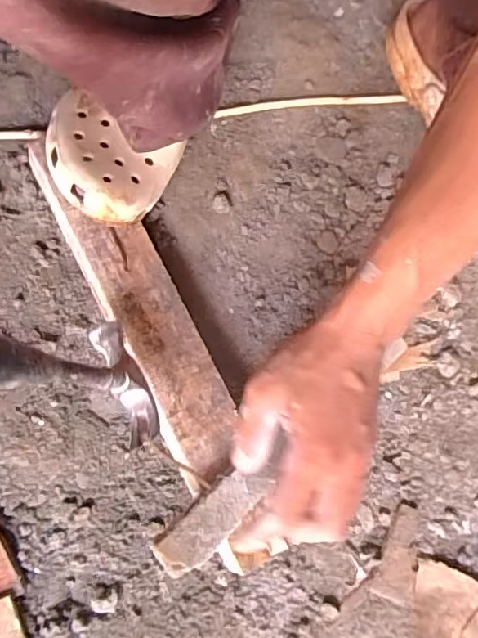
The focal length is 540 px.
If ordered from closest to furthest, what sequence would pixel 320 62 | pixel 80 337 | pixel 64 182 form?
pixel 64 182
pixel 80 337
pixel 320 62

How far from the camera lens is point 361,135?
1.796ft

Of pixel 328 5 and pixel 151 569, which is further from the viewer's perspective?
pixel 328 5

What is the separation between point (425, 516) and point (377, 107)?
39.3cm

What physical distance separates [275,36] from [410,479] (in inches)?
17.27

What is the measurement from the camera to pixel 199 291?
0.503 meters

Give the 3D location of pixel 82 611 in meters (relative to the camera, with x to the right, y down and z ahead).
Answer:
(-0.133, 0.246, 0.451)

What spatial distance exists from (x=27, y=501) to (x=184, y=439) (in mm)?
147

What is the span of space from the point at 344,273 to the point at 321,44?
0.225 m

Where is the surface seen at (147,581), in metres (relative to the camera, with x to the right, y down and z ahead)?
(-0.078, 0.222, 0.458)

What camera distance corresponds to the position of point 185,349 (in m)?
0.446

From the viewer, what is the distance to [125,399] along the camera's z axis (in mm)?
383

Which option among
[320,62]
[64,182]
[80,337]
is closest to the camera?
[64,182]

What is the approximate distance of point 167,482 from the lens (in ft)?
1.547

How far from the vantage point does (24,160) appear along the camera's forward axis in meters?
0.473

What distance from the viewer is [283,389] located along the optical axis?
34.1 cm

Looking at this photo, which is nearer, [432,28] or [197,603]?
[197,603]

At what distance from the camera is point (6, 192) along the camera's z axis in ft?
1.542

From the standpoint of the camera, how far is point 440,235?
305 mm

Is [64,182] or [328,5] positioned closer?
[64,182]

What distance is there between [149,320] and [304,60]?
0.301 meters

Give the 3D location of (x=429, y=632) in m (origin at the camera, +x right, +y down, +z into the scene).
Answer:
(0.163, 0.271, 0.485)

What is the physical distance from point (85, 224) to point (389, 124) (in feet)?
1.055
